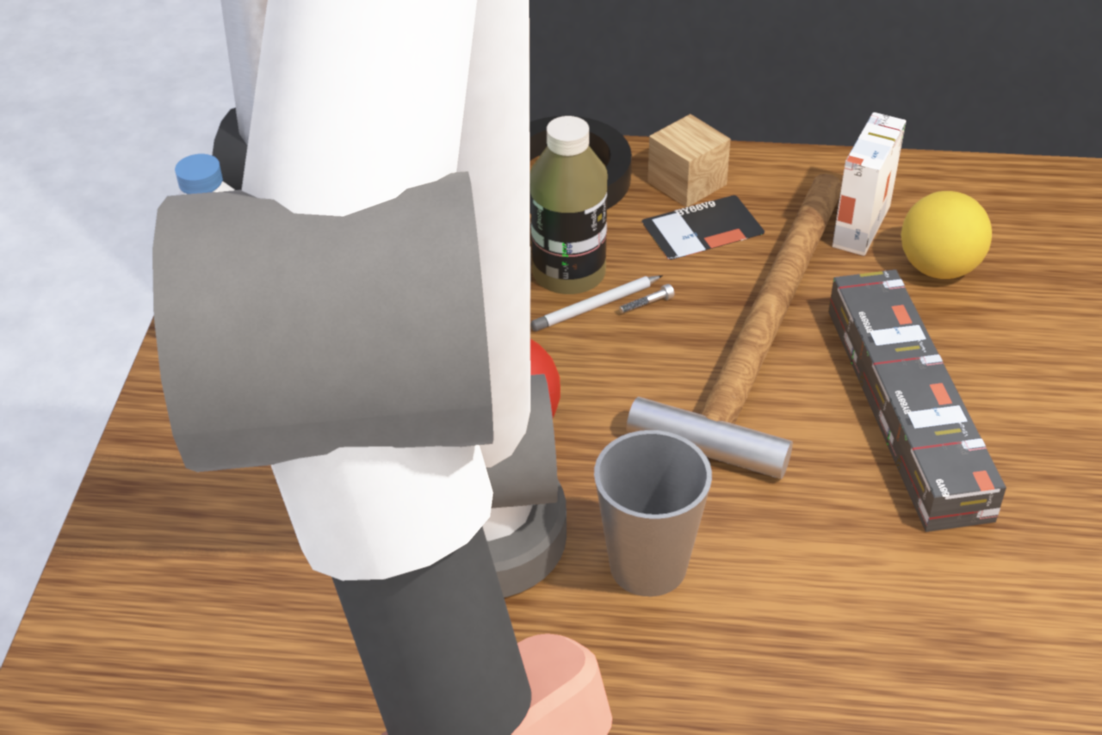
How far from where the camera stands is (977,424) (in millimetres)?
1030

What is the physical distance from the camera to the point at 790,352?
1.085 meters

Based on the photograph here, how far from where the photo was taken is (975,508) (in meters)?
0.953

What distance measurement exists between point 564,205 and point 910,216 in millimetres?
266

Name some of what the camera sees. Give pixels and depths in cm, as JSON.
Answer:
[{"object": "pen", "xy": [592, 302], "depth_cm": 111.5}, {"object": "hammer", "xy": [750, 355], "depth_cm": 104.8}]

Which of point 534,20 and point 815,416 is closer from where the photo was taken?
point 815,416

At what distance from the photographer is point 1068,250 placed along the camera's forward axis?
3.810ft

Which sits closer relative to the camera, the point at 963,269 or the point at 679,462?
the point at 679,462

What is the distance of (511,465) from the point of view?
86.5 centimetres

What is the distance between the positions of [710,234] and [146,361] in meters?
0.447

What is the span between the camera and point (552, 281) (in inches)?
44.45

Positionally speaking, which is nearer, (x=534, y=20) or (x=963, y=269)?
(x=963, y=269)

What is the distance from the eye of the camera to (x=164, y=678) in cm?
89.2

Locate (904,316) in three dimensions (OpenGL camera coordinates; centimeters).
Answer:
(25.3, 3.7, -105.8)

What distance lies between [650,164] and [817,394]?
0.271m

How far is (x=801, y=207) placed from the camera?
1172 millimetres

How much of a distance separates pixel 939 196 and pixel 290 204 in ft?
2.617

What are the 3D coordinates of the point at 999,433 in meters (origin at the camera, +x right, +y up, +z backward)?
(0.311, -0.046, -1.024)
